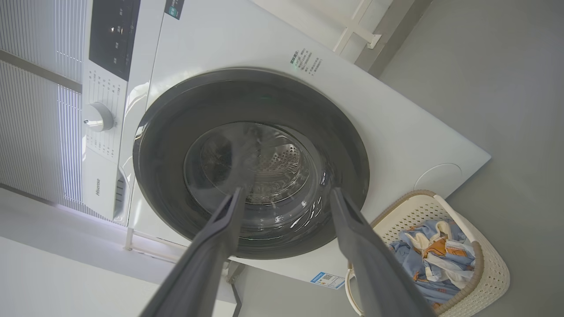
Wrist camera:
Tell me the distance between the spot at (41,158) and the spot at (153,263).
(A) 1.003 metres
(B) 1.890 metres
A
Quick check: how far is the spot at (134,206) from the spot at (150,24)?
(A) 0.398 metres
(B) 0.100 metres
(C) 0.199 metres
A
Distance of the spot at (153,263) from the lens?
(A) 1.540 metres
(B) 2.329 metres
A
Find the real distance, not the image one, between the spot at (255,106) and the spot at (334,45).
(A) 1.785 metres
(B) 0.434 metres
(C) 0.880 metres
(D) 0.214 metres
C
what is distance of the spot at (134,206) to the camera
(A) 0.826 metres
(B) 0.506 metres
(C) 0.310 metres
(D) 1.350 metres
B
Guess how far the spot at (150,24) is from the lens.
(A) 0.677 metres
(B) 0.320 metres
B
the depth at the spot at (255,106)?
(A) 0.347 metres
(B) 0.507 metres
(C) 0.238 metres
A
